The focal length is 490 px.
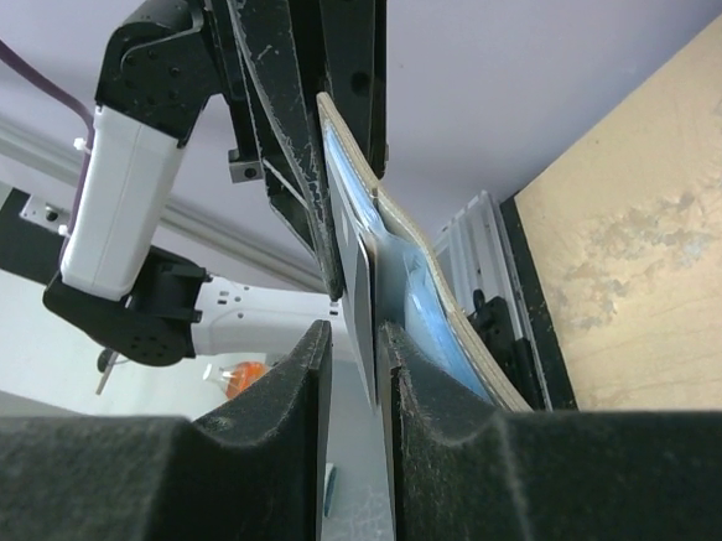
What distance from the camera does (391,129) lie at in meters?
0.654

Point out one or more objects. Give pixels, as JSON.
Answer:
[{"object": "thin grey card", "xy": [359, 298]}]

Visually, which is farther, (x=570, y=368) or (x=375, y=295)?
(x=570, y=368)

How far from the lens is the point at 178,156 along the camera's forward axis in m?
0.316

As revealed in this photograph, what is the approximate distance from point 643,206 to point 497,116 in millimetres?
227

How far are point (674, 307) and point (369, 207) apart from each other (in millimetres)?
383

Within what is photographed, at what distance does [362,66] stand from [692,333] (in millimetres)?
358

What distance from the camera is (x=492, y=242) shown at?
664 mm

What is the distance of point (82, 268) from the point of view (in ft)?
1.250

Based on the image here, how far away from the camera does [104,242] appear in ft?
1.195

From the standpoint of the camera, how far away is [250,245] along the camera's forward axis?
2.603 feet

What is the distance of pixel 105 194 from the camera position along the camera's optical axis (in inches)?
13.15

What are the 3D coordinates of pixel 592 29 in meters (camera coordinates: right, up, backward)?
(0.261, 0.272, -0.545)

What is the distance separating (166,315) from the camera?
42.2cm

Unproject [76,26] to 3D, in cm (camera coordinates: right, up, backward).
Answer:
(-32.8, 28.1, -55.2)

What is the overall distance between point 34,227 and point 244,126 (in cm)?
110.0

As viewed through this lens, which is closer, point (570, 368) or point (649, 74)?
point (570, 368)

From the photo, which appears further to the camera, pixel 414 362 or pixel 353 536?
pixel 353 536
